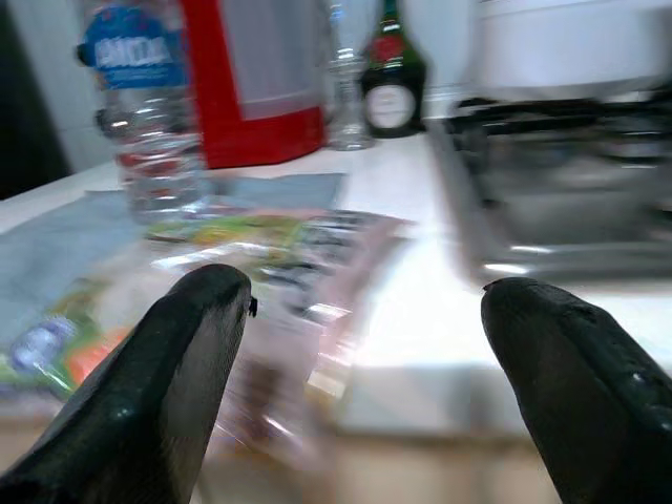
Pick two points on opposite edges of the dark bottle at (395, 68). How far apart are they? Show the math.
Real size ≈ 7.1 cm
Opposite edges: (367, 67), (426, 71)
Size in the image = √((426 − 367)² + (71 − 67)²) = 59 px
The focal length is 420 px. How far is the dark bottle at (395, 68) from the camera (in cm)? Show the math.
Distance from the camera = focal length × real size / size in the image = 420 × 7.1 / 59 = 50.5 cm
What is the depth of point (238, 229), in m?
0.209
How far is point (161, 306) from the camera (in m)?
0.075
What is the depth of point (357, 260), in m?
0.188
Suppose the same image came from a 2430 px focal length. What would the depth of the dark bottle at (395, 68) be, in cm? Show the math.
Distance from the camera = focal length × real size / size in the image = 2430 × 7.1 / 59 = 292.4 cm
